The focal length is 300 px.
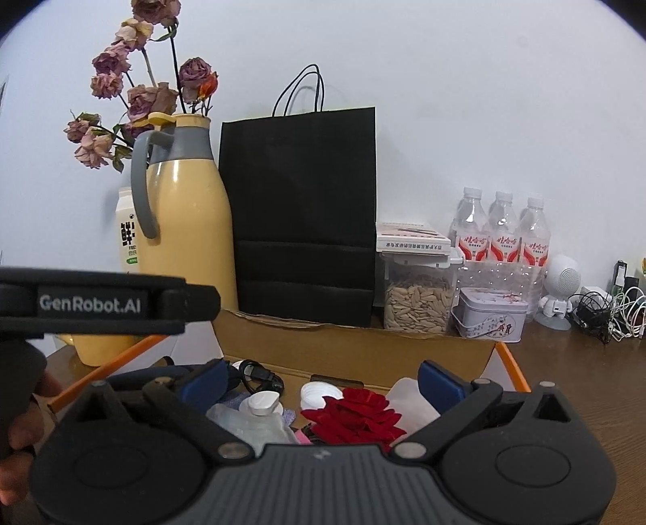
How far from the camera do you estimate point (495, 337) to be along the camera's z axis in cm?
39.6

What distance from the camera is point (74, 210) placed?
651 millimetres

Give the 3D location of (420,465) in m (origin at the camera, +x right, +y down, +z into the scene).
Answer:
(0.019, 0.035, 0.051)

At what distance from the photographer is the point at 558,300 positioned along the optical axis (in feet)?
1.43

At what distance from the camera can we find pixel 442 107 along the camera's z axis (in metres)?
0.43

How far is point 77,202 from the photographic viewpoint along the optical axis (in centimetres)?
64.1

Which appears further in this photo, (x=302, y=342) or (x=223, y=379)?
(x=302, y=342)

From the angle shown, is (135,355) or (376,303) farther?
(376,303)

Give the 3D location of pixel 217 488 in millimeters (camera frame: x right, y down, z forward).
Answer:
(-19, 35, 43)

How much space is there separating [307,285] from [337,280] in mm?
48

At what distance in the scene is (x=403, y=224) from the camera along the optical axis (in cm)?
48.2

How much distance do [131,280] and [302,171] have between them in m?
0.37

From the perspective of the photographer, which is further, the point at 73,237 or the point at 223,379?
the point at 73,237

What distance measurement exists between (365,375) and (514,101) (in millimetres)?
551

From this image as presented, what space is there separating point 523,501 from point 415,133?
1.779 feet

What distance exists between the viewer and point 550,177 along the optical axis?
0.42 meters

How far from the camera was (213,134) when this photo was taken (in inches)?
20.38

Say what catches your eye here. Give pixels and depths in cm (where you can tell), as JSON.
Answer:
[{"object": "black cable", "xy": [259, 376]}, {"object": "white cap", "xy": [263, 408], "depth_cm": 23.7}]
